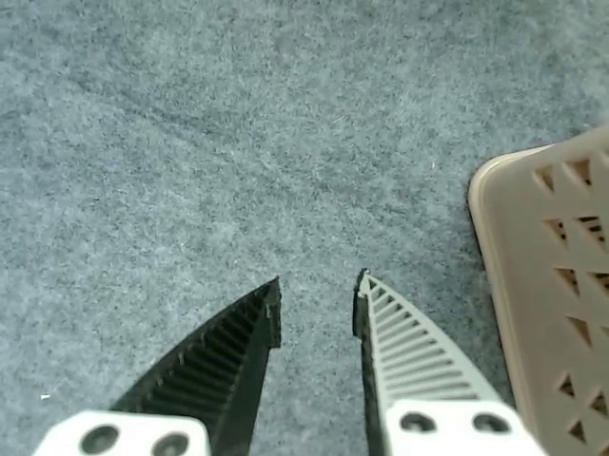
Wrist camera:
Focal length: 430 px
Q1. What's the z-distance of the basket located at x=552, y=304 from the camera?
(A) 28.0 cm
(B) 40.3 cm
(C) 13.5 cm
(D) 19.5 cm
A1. (C) 13.5 cm

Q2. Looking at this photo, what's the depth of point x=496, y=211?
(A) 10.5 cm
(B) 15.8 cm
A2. (B) 15.8 cm

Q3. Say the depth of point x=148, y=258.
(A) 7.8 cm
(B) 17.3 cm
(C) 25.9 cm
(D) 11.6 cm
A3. (B) 17.3 cm

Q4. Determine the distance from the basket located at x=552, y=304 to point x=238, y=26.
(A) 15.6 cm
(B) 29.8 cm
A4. (A) 15.6 cm

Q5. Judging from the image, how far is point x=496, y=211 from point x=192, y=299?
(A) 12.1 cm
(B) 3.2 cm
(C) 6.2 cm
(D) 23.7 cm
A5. (A) 12.1 cm

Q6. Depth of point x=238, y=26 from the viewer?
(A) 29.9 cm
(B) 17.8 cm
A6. (B) 17.8 cm

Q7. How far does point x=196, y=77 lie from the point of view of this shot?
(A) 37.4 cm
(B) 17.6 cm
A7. (B) 17.6 cm

